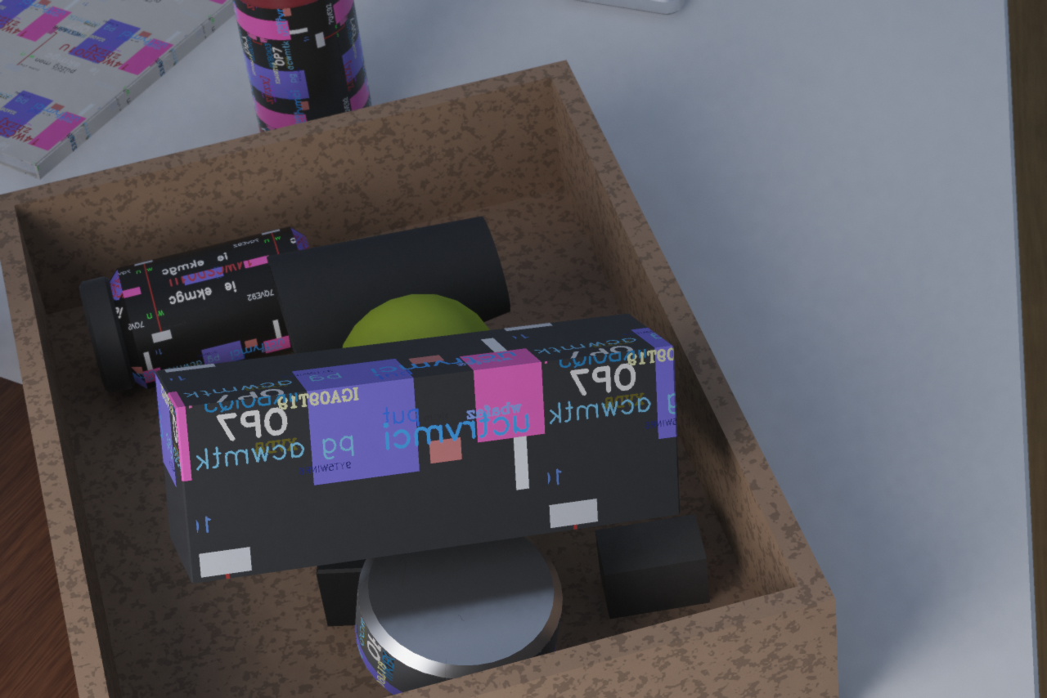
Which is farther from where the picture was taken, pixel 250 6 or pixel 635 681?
pixel 250 6

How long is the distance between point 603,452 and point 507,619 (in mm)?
79

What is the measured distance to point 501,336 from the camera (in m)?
1.093

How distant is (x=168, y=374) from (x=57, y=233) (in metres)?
0.271

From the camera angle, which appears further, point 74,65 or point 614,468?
point 74,65

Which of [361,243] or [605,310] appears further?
[605,310]

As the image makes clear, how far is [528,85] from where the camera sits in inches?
52.18

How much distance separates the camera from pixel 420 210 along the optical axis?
1.358 m

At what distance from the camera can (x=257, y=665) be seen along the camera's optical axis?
1141mm

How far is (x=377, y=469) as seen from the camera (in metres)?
1.042

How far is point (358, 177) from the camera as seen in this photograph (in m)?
1.334

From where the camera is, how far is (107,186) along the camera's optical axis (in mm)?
1297

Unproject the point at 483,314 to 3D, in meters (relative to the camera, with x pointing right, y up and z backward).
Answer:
(-0.019, 0.016, -1.205)

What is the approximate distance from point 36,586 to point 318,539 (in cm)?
21.1

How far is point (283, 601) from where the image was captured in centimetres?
116.9

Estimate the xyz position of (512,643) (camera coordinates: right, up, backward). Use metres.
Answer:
(-0.004, -0.120, -1.058)

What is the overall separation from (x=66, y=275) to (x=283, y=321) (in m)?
0.137
